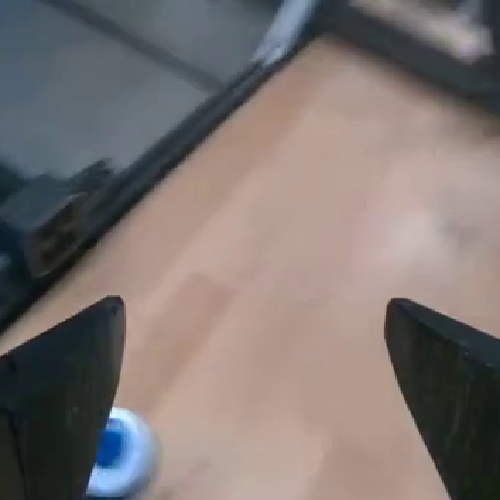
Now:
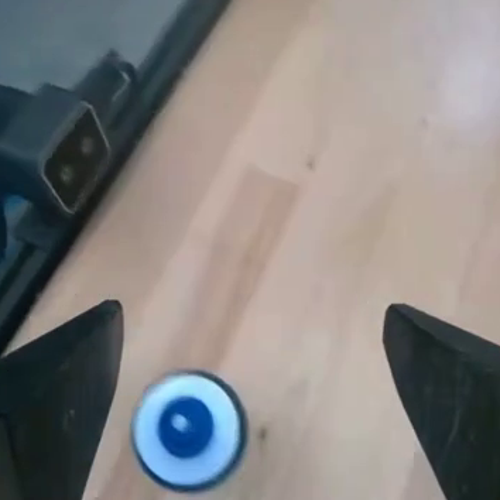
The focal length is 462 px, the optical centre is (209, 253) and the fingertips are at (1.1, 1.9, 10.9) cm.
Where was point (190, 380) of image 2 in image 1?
[125, 412]
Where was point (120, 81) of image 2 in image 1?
[100, 183]
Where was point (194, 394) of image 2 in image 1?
[123, 421]
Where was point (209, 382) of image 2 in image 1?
[138, 418]
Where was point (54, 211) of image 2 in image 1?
[26, 273]
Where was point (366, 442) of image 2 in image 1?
out of view
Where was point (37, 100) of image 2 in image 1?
[38, 184]
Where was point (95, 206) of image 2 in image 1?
[58, 277]
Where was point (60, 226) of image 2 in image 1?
[26, 287]
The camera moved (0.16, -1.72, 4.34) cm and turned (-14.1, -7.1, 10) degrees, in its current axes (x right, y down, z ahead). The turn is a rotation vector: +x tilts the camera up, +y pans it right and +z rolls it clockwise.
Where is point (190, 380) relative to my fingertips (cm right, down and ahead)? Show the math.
In image 1: (125, 412)
Lens distortion: small
With the camera's turn undone = (125, 412) rotated by (14.1, 7.1, -10) degrees = (203, 298)
Disparity in y = 298 − 380 = -82 px
Pixels from centre = 298 − 253 = 45 px
Depth = (focal length × move down − pixels from centre × move ahead) / disparity = (462 × (-1.72) − 45 × 4.34) / (-82) = (-794.64 − 195.3) / (-82) = -989.94 / (-82) = 12.1 cm
Right of the camera = (x − centre x) × depth / focal length = (190 − 209) × 12.1 / 462 = -0.5 cm
Down from the camera = (y − centre y) × depth / focal length = (380 − 253) × 12.1 / 462 = 3.3 cm
From the fingertips = (right, down, depth) − fingertips = (-0.5, 3.3, 12.1) − (1.1, 1.9, 10.9) = (-1.6, 1.4, 1.2) cm
Between the fingers? maybe
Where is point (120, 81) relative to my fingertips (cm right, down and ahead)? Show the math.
In image 1: (100, 183)
Lens distortion: small, but the parallax is too slight for a reliable depth
Depth ≈ 24.9 cm
Right of the camera = (x − centre x) × depth / focal length = (120 − 209) × 24.9 / 462 = -4.8 cm
Down from the camera = (y − centre y) × depth / focal length = (81 − 253) × 24.9 / 462 = -9.3 cm
From the fingertips = (right, down, depth) − fingertips = (-4.8, -9.3, 24.9) − (1.1, 1.9, 10.9) = (-5.9, -11.2, 14.0) cm
Between the fingers? no
